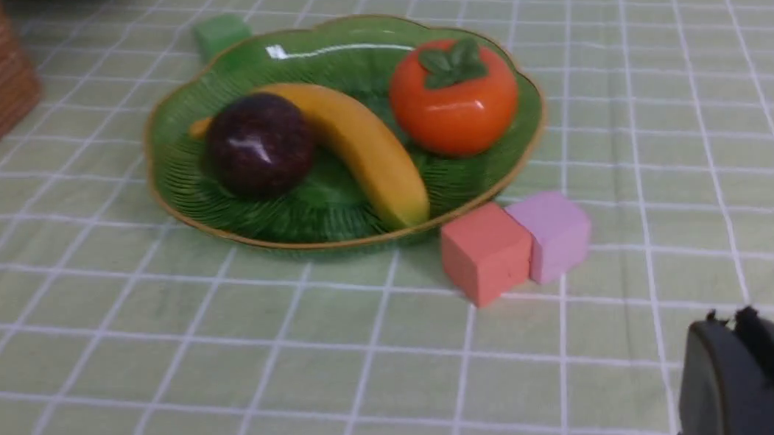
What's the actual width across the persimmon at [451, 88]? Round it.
Measured across, the persimmon at [451, 88] comes to 3 in.
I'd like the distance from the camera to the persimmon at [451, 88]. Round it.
In camera coordinates, the persimmon at [451, 88] has a depth of 16 in.
